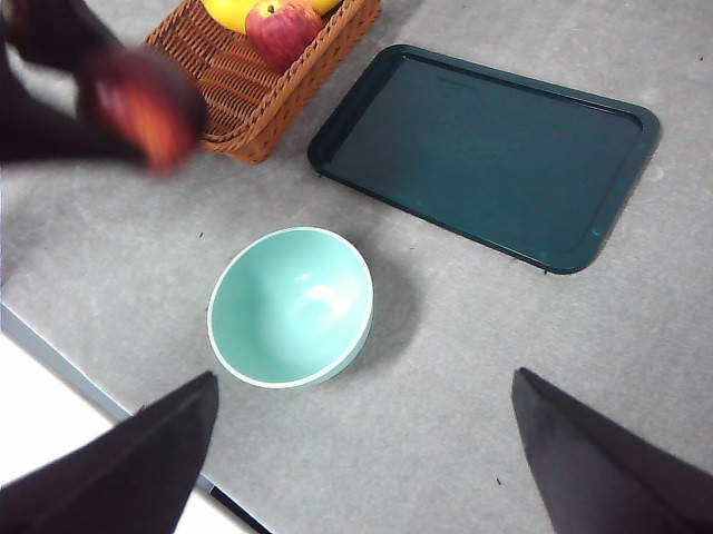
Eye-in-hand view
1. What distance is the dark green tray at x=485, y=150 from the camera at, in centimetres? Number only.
43.2
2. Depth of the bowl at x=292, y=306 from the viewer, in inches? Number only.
16.1
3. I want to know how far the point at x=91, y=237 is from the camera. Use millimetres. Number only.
497
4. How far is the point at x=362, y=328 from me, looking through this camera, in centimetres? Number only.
33.9
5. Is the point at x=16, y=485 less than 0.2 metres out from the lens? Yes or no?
yes
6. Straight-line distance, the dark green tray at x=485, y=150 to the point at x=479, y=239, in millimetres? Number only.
88
